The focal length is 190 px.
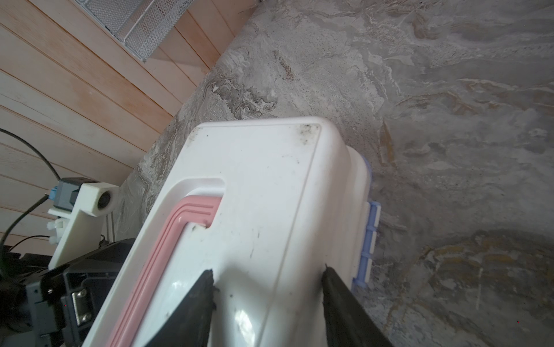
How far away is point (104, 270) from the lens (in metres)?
0.182

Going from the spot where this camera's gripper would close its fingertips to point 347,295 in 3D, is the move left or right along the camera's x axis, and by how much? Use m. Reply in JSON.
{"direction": "right", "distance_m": 0.033}

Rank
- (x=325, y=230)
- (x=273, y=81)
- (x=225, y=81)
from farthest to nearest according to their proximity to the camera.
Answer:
(x=225, y=81) → (x=273, y=81) → (x=325, y=230)

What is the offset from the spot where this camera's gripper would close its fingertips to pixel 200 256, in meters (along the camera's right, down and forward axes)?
(-0.034, -0.006, 0.013)

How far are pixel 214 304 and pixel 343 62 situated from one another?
324 mm

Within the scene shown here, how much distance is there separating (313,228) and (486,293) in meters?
0.147

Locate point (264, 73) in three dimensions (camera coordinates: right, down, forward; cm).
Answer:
(0.2, -18.3, 39.3)

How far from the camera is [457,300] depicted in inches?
5.34

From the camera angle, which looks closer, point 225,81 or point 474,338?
point 474,338

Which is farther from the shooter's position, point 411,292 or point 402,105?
point 402,105

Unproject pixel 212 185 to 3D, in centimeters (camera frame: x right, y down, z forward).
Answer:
(-3.5, 0.9, 13.1)

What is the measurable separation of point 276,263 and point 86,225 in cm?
23.6

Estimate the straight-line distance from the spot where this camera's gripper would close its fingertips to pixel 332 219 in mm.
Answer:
45

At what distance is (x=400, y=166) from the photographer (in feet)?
0.625

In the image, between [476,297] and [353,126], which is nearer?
[476,297]

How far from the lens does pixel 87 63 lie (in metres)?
0.465

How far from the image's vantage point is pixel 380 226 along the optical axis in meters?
0.178

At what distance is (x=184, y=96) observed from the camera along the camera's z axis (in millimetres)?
623

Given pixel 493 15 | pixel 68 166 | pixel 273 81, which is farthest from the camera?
pixel 68 166

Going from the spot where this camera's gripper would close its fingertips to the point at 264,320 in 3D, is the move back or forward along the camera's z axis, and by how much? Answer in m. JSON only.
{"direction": "back", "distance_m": 0.018}

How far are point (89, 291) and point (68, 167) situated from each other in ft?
1.709

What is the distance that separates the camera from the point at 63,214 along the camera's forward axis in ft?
0.649

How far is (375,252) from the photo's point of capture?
0.172 m

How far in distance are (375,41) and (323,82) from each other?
8.5 centimetres

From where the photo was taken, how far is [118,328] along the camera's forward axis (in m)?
0.120

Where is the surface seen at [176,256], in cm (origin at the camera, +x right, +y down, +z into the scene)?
(-5.4, 5.0, 12.0)

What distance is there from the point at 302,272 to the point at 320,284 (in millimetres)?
16
